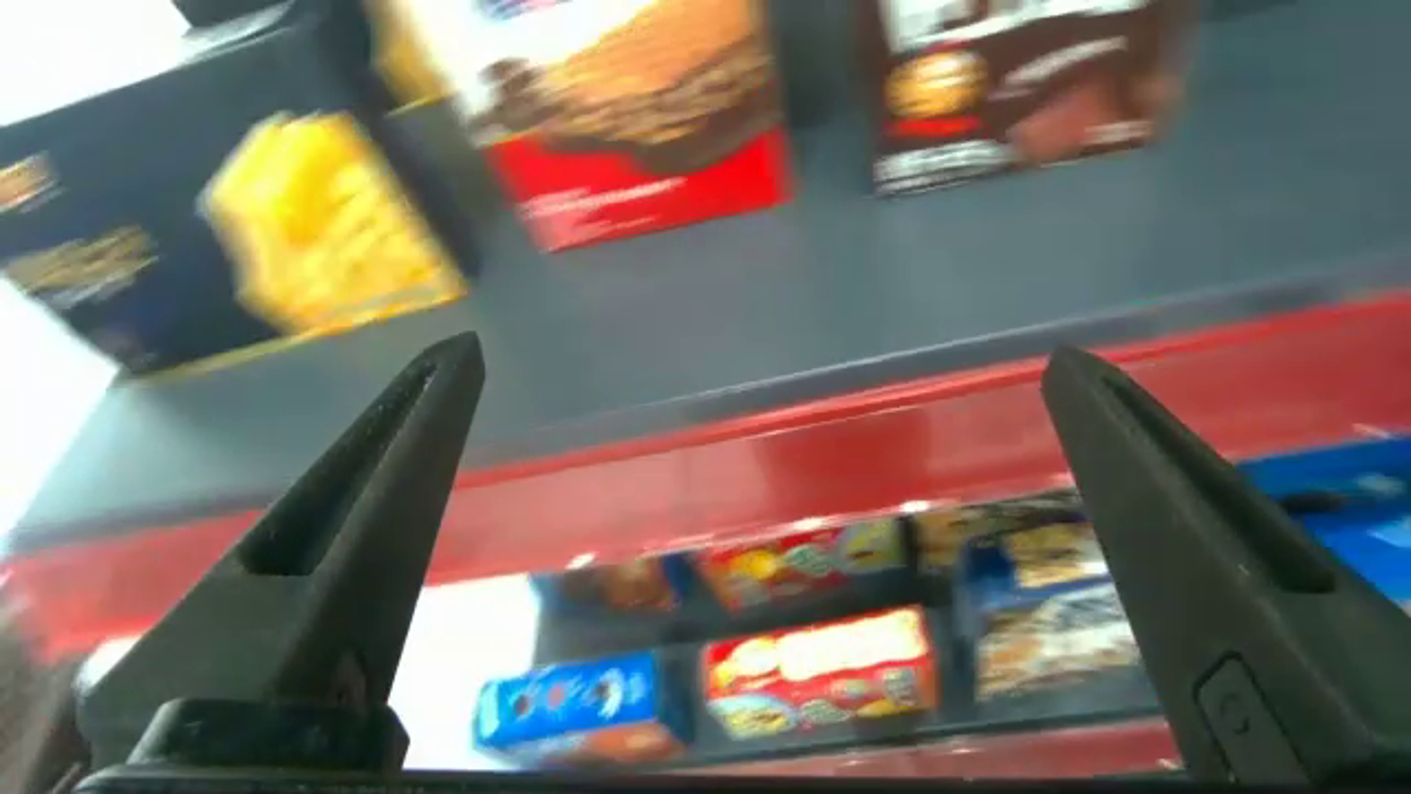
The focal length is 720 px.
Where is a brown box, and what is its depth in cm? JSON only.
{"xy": [1017, 84], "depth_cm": 21.9}
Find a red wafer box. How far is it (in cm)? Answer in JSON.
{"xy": [825, 673], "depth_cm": 49.8}
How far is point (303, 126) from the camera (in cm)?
22.4
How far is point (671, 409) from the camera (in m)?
0.22
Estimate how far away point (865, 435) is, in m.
0.21
